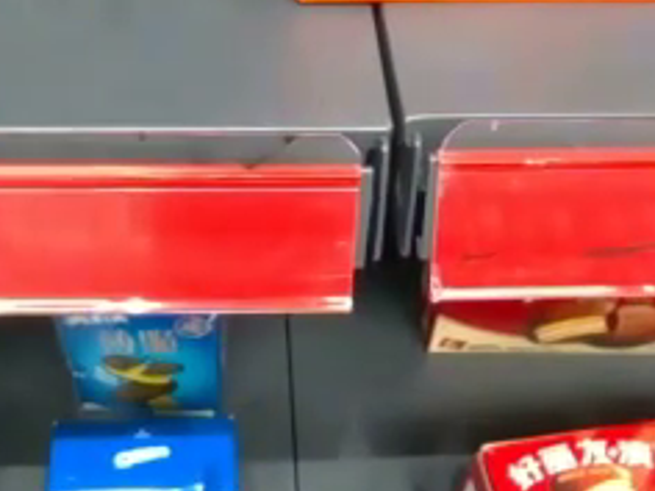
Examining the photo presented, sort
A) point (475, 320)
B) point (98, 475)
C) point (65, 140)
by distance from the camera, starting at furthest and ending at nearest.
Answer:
1. point (475, 320)
2. point (98, 475)
3. point (65, 140)

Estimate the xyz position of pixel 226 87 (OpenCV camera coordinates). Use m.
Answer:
(-0.026, -0.041, 0.229)

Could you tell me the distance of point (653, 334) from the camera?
0.65 m

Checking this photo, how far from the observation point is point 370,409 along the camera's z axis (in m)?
0.63

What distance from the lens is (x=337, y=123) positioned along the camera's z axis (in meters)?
0.23

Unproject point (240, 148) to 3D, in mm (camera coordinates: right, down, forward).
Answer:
(-22, -24, 220)

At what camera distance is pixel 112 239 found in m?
0.22

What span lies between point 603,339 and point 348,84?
0.47 m

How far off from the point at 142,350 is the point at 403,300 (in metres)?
0.21

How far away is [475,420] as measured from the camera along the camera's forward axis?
2.052ft

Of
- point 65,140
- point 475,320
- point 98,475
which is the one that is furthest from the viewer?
point 475,320

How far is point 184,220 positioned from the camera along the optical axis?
8.73 inches

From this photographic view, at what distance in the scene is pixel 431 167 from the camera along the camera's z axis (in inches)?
8.84

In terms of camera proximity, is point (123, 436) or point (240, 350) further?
point (240, 350)

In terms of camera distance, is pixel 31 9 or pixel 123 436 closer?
pixel 31 9

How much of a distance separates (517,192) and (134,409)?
1.405ft

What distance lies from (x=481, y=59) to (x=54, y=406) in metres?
0.46

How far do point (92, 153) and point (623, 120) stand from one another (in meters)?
0.13

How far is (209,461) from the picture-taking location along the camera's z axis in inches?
18.43

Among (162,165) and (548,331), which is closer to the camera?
(162,165)

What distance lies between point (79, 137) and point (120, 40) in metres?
0.04

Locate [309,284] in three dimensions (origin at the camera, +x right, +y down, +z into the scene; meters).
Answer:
(-0.005, 0.010, 0.234)

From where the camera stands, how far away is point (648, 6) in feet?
0.84
